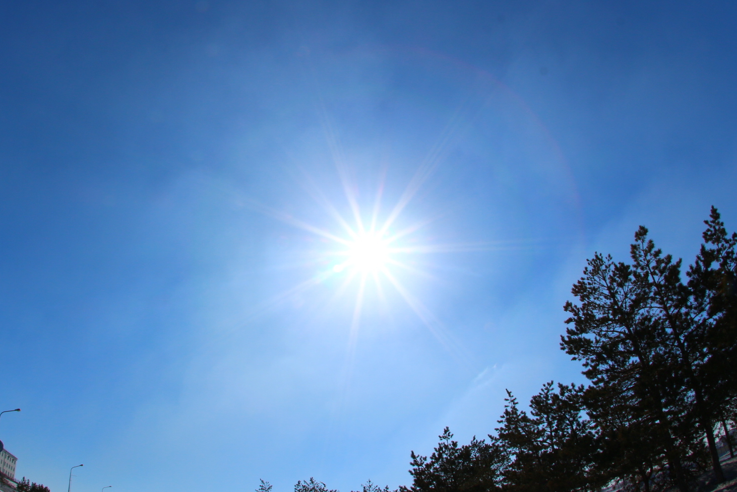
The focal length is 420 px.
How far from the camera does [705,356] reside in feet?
75.0

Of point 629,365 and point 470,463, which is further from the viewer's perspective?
point 470,463

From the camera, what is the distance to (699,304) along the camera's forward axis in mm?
24325

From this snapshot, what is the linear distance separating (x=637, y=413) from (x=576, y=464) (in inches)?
168

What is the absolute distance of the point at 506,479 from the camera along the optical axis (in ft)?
85.4

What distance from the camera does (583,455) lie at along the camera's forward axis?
22926 millimetres

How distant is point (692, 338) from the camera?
77.0 feet

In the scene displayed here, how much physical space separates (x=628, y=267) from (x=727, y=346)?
6.02 meters

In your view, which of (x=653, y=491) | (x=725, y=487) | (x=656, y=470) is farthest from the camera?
(x=653, y=491)

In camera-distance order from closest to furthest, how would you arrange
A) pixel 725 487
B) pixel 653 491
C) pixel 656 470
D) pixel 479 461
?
pixel 725 487, pixel 656 470, pixel 653 491, pixel 479 461

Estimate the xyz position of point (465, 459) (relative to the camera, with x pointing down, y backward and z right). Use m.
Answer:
(15.35, -29.46, 6.85)

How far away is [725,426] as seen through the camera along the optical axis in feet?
86.2

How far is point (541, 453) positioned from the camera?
26.8m

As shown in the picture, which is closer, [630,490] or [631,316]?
[631,316]

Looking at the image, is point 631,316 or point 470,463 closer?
point 631,316

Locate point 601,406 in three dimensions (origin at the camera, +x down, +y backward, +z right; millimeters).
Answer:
(9312, -24147, 13328)

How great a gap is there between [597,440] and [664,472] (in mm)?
4367

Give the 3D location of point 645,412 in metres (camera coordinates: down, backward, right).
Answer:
(9.00, -22.59, 14.82)

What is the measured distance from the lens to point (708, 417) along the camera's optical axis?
22202mm

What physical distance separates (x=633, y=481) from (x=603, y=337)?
763 cm

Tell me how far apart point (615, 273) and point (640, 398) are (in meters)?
7.18

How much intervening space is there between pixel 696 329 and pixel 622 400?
18.4 ft

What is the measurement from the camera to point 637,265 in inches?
1013
